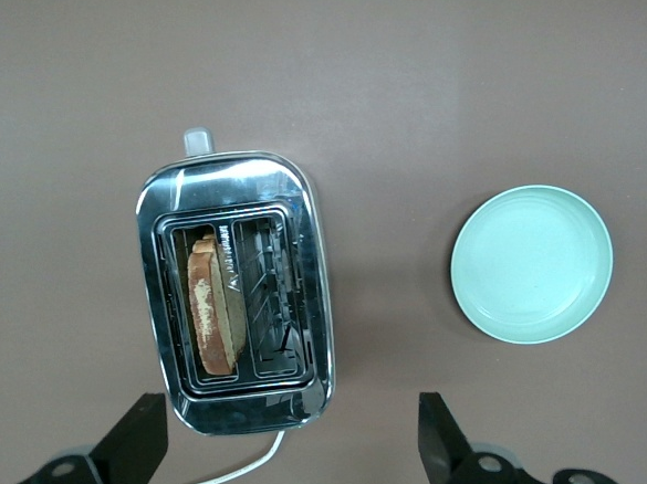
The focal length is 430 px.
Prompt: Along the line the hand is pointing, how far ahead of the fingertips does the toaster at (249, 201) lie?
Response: Approx. 19.3 cm.

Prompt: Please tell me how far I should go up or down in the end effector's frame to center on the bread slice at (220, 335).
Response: The gripper should go 2.3 cm down.

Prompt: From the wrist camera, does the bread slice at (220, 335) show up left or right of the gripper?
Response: Hmm, left.

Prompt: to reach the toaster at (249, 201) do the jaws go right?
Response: no

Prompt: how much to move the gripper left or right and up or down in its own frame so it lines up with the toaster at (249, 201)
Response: Move 4.8 cm left and 7.7 cm up.

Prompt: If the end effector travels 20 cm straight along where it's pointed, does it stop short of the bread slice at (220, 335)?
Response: no

